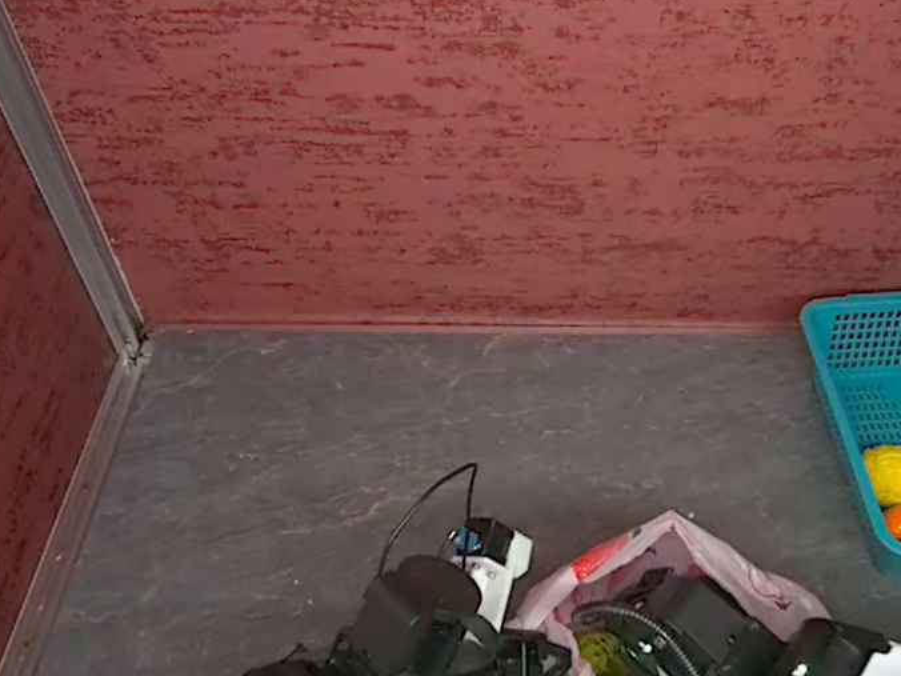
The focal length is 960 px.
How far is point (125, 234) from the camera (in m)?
1.165
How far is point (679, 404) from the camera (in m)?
1.173
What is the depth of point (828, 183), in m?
1.096
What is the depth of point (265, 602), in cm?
99.0
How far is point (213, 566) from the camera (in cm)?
102.1
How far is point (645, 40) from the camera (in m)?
0.959
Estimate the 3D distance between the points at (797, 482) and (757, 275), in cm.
27.5
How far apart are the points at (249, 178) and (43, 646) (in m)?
0.546
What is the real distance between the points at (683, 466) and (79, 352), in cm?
74.0
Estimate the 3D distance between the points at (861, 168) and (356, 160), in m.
0.564
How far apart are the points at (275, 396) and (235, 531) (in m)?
0.194
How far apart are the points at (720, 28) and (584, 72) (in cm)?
14.1
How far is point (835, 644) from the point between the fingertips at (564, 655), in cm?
24.6
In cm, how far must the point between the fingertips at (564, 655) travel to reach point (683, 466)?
39.4
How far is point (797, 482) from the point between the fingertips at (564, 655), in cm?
44.3
